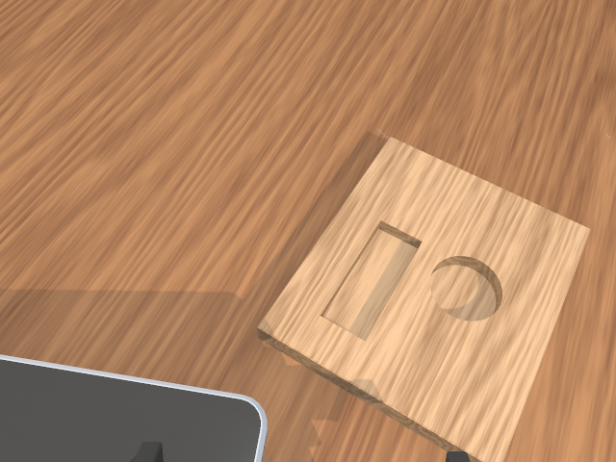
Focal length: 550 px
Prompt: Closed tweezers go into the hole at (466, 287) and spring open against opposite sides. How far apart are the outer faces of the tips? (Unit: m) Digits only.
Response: 0.027

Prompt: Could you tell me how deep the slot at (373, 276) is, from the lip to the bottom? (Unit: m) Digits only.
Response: 0.006

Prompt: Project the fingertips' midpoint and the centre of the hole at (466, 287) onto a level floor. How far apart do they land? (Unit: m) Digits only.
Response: 0.087

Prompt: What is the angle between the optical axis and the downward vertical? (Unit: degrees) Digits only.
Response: 32

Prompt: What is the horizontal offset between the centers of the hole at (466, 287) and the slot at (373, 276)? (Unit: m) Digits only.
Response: 0.034

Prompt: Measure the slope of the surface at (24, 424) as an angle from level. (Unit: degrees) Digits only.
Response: 0

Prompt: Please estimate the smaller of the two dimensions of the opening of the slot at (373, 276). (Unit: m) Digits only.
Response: 0.018

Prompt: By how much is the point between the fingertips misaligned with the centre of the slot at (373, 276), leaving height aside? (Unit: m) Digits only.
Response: 0.072

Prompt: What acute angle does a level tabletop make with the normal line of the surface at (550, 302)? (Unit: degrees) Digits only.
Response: 90

